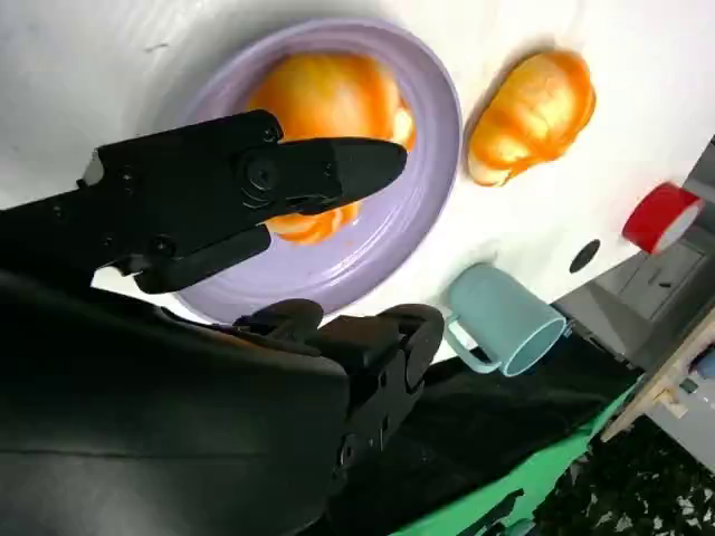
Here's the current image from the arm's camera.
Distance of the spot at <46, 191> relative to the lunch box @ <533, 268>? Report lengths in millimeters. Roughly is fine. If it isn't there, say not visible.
not visible
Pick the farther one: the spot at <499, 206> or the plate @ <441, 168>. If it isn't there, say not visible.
the spot at <499, 206>
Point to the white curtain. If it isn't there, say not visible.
not visible
